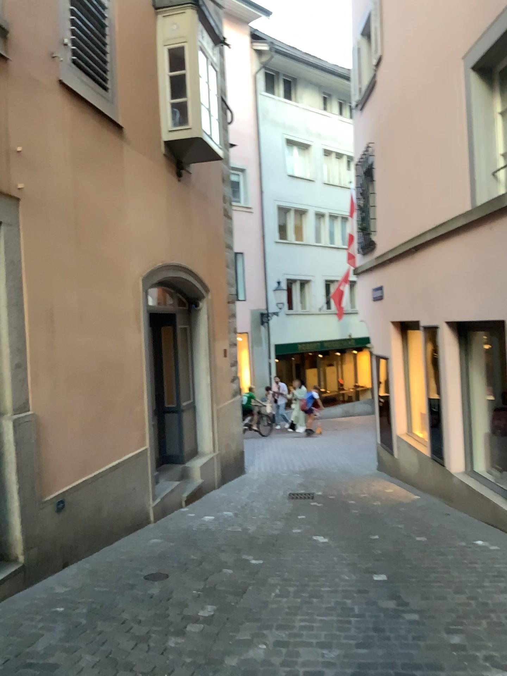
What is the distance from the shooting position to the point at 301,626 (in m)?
3.29

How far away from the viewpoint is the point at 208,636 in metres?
3.18

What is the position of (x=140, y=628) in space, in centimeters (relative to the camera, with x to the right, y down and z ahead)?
(-65, 173, 328)

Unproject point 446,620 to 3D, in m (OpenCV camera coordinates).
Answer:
(1.13, 1.68, 3.29)

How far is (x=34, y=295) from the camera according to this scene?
4285 mm

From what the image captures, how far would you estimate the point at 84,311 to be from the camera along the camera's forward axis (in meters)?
5.00

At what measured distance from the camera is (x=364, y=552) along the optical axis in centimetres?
474

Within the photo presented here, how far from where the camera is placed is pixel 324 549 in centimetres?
484

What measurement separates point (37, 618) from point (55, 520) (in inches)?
39.6

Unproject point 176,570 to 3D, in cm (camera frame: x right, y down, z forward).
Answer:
(-58, 184, 434)

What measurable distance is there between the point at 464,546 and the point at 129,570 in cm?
279

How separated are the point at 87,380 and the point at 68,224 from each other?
135cm

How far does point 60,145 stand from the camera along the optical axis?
186 inches

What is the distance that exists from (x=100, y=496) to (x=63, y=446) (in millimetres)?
684

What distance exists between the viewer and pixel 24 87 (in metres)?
4.22

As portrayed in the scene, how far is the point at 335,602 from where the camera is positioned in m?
3.65
